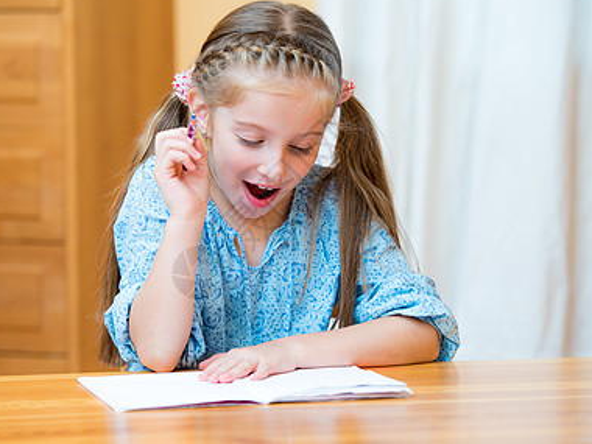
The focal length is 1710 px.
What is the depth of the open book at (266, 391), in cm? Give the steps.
Edge pixels: (92, 393), (404, 383)
Actual size ≈ 34.8 cm
Size in the image = sqrt((404 - 92)^2 + (393 - 383)^2) = 312 px
Depth = focal length * actual size / size in the image = 1710 * 34.8 / 312 = 190.7 cm
